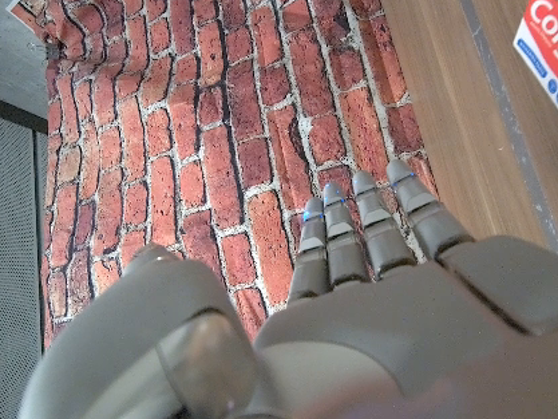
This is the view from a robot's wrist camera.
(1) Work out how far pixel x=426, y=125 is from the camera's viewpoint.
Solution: ~18.3 inches
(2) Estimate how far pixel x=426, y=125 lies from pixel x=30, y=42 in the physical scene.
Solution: ~54.6 inches
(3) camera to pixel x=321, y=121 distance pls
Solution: ~21.6 inches
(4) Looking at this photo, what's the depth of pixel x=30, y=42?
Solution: ~45.3 inches
